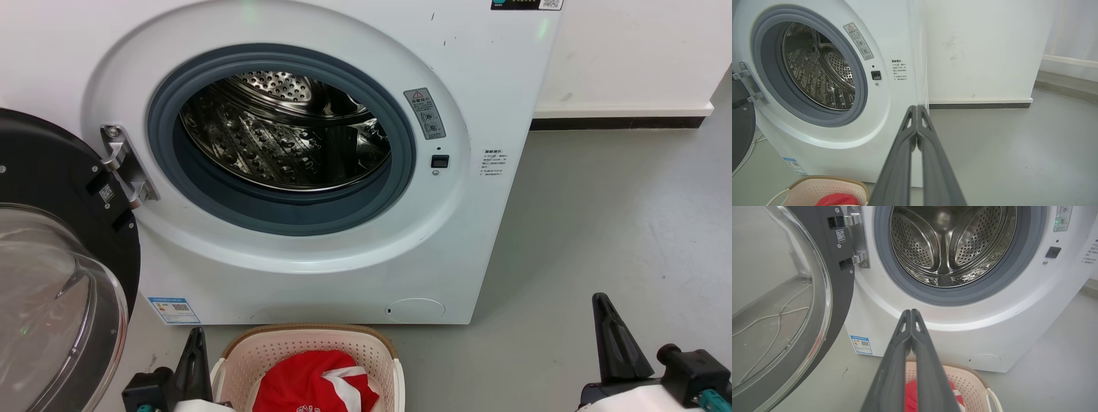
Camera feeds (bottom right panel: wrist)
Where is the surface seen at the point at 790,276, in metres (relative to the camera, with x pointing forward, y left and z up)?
(0.197, 0.175, 0.042)

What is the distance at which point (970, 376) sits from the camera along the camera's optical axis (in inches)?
16.61

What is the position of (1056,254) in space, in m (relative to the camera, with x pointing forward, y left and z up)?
(0.279, -0.296, 0.107)

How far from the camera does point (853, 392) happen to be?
495mm

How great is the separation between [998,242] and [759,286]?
0.78 m

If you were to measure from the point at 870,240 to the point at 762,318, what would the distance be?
23.9 cm

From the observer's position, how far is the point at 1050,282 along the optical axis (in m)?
0.31

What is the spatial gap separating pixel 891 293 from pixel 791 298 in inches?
8.71

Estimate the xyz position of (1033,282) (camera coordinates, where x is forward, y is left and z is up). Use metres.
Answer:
(0.323, -0.279, 0.055)

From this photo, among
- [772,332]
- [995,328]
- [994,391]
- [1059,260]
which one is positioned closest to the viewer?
[772,332]

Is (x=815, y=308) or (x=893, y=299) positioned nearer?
(x=815, y=308)

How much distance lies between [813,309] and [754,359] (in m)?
0.11

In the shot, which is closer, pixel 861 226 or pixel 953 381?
pixel 861 226

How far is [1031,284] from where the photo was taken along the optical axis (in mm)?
327

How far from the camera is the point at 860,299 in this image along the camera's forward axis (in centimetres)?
39.7

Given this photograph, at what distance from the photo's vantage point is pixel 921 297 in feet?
1.29

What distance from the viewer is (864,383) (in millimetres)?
521

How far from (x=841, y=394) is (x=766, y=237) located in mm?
519

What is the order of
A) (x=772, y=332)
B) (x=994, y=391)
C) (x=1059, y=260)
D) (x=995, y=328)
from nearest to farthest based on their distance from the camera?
(x=772, y=332) < (x=1059, y=260) < (x=995, y=328) < (x=994, y=391)

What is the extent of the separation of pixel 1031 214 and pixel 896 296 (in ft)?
1.11

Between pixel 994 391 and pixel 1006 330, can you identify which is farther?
pixel 994 391

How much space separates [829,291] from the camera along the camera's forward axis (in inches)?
7.24

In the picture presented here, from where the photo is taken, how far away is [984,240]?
2.114ft
